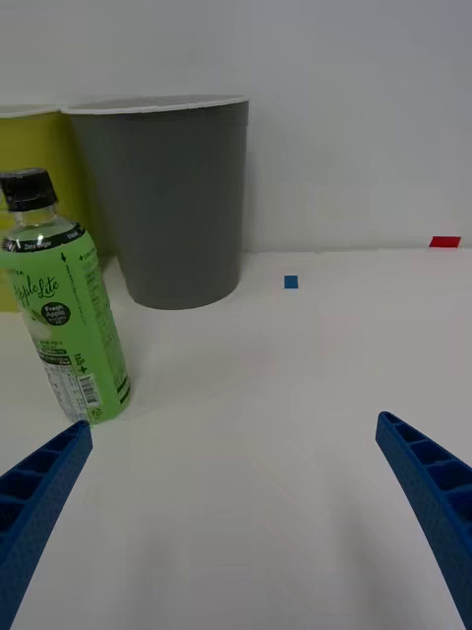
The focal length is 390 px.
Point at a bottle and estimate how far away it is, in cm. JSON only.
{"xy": [56, 279], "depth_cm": 25.8}
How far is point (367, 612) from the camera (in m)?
0.213
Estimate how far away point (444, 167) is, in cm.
54.6
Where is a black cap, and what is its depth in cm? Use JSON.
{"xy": [27, 189], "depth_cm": 23.9}
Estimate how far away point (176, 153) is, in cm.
37.1
